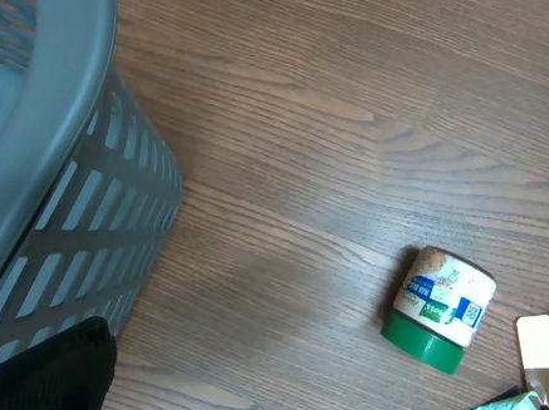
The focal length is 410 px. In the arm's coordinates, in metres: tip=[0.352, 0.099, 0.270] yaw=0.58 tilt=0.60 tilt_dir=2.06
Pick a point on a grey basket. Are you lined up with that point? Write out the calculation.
Grey basket: pixel (3, 161)
Spot straight below the gripper: (298, 277)
Gap right in the picture ≈ -0.078 m
Gap up in the picture ≈ 0.043 m
Picture right, in the arm's axes = (cos(yaw), sin(yaw)) = (cos(0.58), sin(0.58)) = (0.836, 0.548)
Picture up, in the arm's axes = (-sin(yaw), cos(yaw)) = (-0.548, 0.836)
Move = gap right · picture right + gap up · picture up = -0.078 · (0.836, 0.548) + 0.043 · (-0.548, 0.836) = (-0.089, -0.007) m
New position = tip + move = (0.352, 0.099) + (-0.089, -0.007) = (0.263, 0.092) m
Length of the move = √((-0.089)² + (-0.007)²) = 0.089 m
Lined up (within 0.02 m)? 0.089 ≥ 0.02, so no
